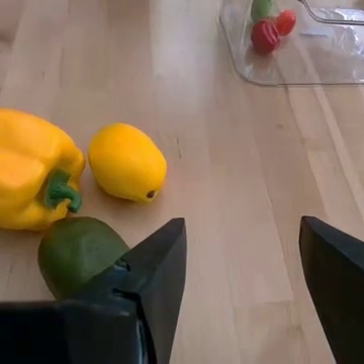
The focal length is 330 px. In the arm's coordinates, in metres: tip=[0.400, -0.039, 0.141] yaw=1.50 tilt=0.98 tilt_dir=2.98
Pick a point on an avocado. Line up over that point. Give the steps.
Avocado: at (79, 252)
Spot straight below the gripper: (195, 328)
Offset right in the picture ≈ -0.074 m
Offset up in the picture ≈ 0.030 m
Picture right, in the arm's axes = (cos(yaw), sin(yaw)) = (cos(1.50), sin(1.50)) = (0.071, 0.997)
Picture up, in the arm's axes = (-sin(yaw), cos(yaw)) = (-0.997, 0.071)
Move = offset right × picture right + offset up × picture up = -0.074 × (0.071, 0.997) + 0.030 × (-0.997, 0.071) = (-0.035, -0.072) m
Target = tip + move = (0.400, -0.039) + (-0.035, -0.072) = (0.365, -0.111) m
Distance to move = √((-0.035)² + (-0.072)²) = 0.080 m
Lined up already (within 0.02 m)? 0.080 ≥ 0.02, so no
